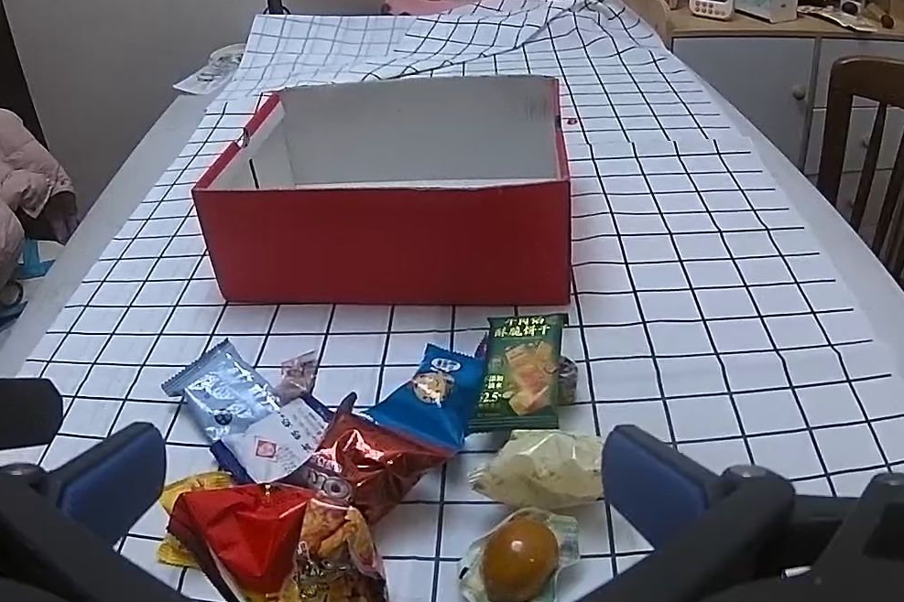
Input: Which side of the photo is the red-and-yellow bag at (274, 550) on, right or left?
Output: left
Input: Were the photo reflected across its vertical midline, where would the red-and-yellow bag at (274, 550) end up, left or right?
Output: right
